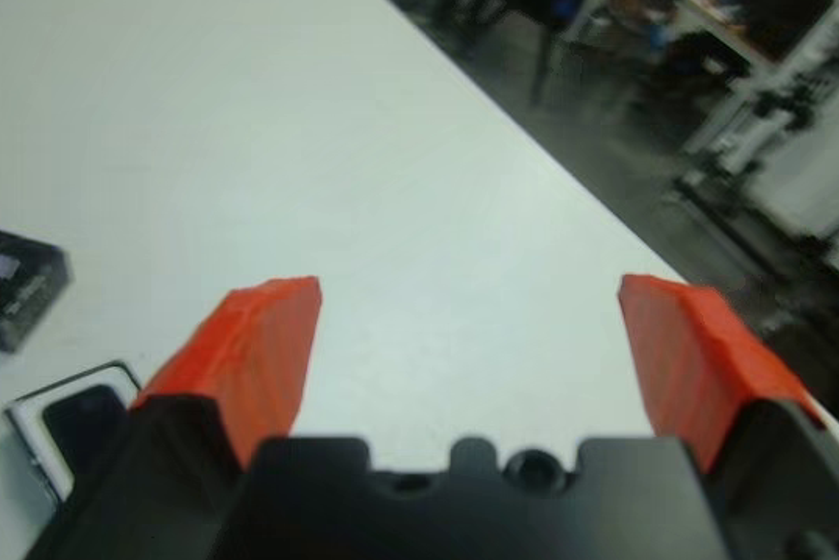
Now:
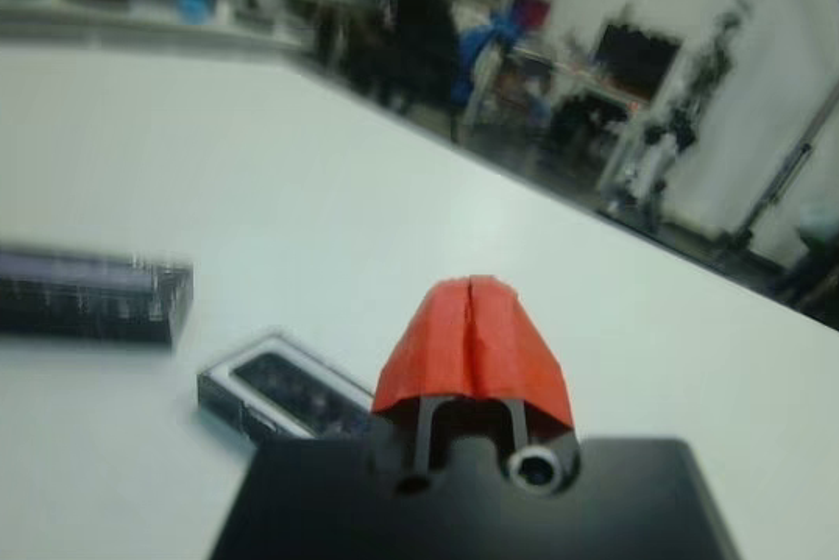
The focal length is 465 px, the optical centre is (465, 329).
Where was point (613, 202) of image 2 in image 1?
[698, 173]
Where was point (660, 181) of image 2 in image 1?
[756, 161]
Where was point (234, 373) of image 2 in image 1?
[44, 411]
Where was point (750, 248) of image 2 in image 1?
[829, 260]
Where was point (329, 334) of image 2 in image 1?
hidden
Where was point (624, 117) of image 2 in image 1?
[744, 74]
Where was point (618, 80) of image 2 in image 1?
[748, 31]
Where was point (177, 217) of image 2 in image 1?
[104, 158]
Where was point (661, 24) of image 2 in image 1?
out of view
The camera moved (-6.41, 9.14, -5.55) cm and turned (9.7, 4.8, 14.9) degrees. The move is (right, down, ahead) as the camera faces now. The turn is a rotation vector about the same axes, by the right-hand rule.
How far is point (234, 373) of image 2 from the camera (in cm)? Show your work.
Match in image 1: (44, 411)
Lens distortion: small
Without the rotation = (44, 411) rotated by (-9.7, -4.8, -14.9) degrees = (-14, 637)
Disparity in y = 637 - 373 = 264 px
Pixels from centre = 637 - 329 = 308 px
Depth = (focal length · move down - pixels from centre · move ahead) / disparity = (465 · 9.14 - 308 · (-5.55)) / 264 = (4250.1 - (-1709.4)) / 264 = 5959.5 / 264 = 22.6 cm
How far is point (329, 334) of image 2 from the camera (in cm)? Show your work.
Match in image 1: hidden, so can't triangulate
Depth ≈ 29.9 cm
